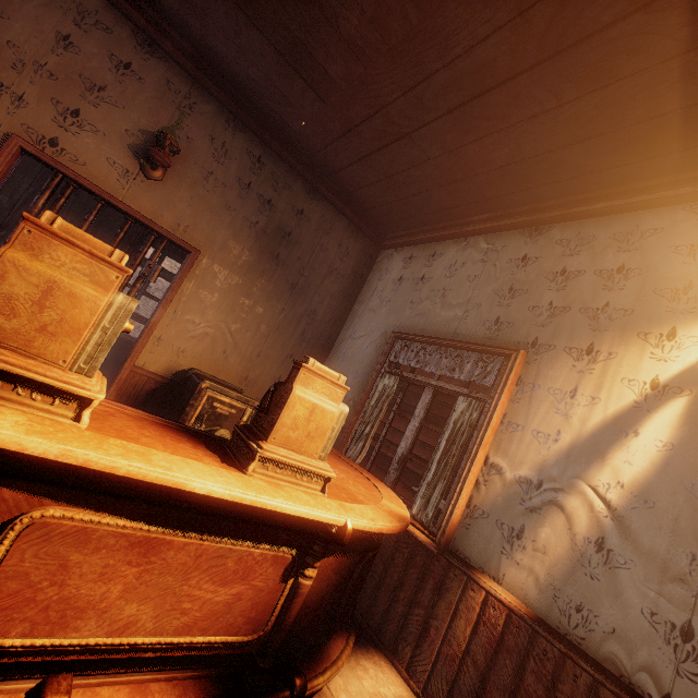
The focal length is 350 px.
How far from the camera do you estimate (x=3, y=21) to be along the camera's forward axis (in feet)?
9.27

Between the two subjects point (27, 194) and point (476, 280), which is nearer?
point (476, 280)

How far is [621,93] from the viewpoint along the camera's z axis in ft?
7.18

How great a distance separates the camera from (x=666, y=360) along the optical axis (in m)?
2.12

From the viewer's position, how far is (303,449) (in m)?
1.78

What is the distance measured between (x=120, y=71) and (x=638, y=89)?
13.8ft

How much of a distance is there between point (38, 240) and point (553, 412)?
2889 mm

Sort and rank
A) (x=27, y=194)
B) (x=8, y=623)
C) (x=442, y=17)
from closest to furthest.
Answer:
(x=8, y=623), (x=442, y=17), (x=27, y=194)

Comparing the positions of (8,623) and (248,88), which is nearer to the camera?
(8,623)

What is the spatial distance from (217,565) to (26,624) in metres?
0.57

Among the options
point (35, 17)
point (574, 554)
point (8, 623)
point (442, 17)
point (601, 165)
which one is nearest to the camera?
point (8, 623)

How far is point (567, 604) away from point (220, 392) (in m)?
3.00

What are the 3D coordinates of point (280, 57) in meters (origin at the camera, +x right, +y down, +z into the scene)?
(-0.61, -2.60, 3.11)

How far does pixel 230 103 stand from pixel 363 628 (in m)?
5.08

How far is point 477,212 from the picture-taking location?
3.80m

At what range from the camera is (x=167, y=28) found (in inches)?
132

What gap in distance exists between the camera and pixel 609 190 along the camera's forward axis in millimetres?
2816

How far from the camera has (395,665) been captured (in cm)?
241

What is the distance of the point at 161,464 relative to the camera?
1.23m

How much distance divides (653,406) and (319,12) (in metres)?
3.52

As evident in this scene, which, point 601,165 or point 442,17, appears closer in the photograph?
point 442,17

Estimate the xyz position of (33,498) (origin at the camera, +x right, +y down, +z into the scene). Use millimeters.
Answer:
(-966, 459, 1067)

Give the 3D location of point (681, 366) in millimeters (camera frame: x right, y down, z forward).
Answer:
(1953, 106, 2053)
